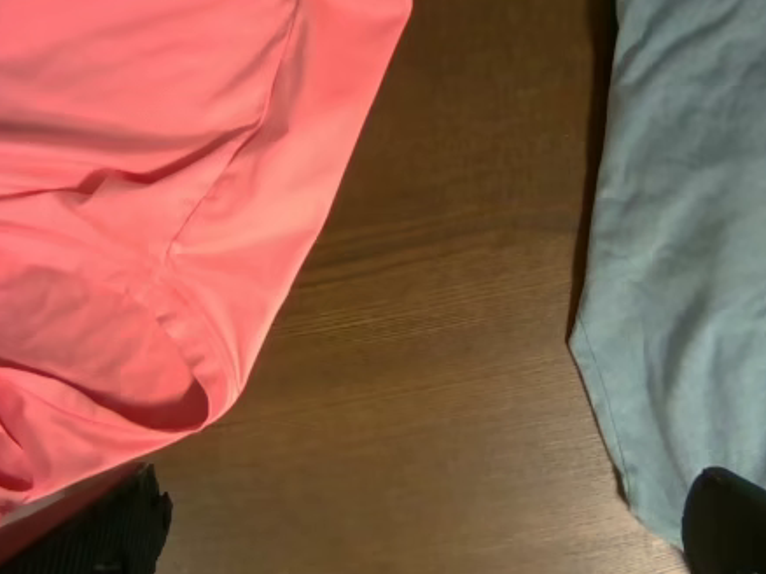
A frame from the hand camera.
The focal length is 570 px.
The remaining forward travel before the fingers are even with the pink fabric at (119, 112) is 242 mm.
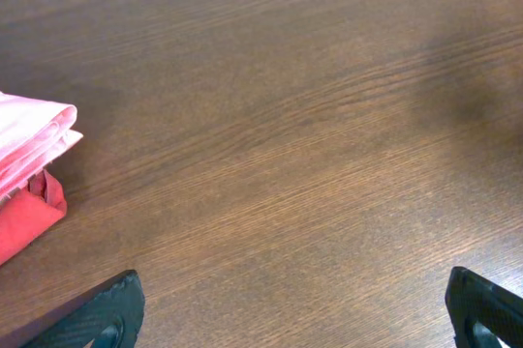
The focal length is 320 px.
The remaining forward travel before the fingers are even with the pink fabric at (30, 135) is 163 mm.
